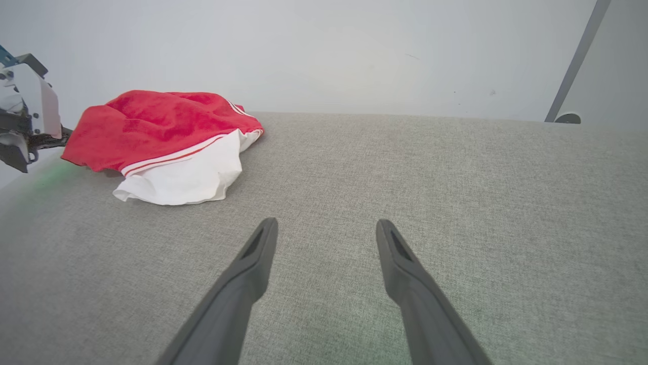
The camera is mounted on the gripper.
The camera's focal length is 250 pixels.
Report the depth value at the point at (178, 64). (Unit: metres) 0.626
does the point at (145, 146) exceed 0.1 metres in distance from the camera Yes
Give me the range from the camera to the point at (509, 235). (Unit: metres) 0.172
What's the distance from my viewpoint to the point at (568, 214)? (Unit: metres) 0.178
What's the depth to the point at (72, 115)? (Unit: metres) 0.897
In three-dimensional space, how far apart are the point at (587, 15) and the point at (568, 214)? (Unit: metres) 0.394
